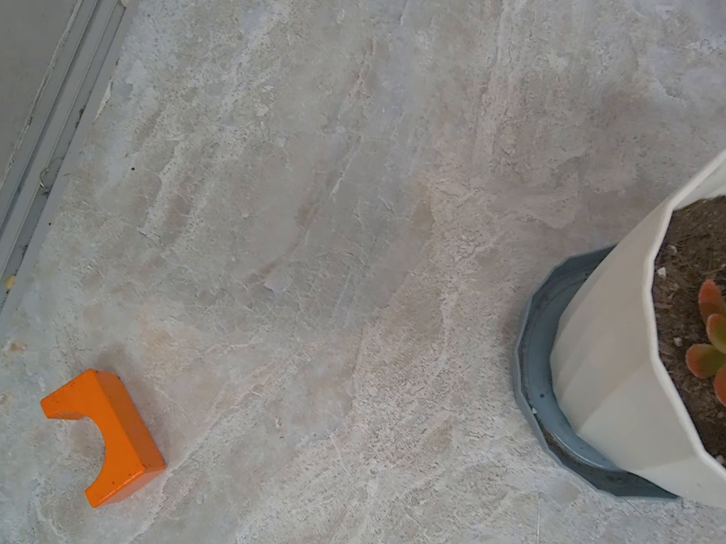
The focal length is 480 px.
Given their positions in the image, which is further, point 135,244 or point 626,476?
point 135,244

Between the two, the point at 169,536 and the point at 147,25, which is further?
the point at 147,25

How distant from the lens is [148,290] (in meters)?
0.29

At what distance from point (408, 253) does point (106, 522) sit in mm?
221

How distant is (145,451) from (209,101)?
0.21m

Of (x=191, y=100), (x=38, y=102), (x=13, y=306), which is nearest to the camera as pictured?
(x=13, y=306)

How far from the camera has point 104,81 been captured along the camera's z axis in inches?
13.35

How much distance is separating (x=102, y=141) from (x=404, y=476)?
274mm

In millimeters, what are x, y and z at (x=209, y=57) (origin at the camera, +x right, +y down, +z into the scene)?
(-104, -134, 342)

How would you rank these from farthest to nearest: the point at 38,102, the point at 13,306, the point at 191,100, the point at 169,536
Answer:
the point at 38,102 > the point at 191,100 > the point at 13,306 > the point at 169,536

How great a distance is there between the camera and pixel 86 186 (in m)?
0.31

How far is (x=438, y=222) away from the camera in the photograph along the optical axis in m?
0.31

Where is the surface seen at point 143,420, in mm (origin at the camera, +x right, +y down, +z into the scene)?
(-124, 80, 271)

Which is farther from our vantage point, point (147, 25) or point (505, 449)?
point (147, 25)

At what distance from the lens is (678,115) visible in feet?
1.09

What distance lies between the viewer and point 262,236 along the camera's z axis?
0.30m

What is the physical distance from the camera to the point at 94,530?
254mm

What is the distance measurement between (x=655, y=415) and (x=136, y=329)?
0.879 ft

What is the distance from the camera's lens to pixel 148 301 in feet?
0.96

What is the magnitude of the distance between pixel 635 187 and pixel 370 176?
175mm

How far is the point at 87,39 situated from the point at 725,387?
17.01 inches

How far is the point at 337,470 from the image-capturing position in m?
0.26

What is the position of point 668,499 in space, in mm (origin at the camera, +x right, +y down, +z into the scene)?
(169, 118, 251)
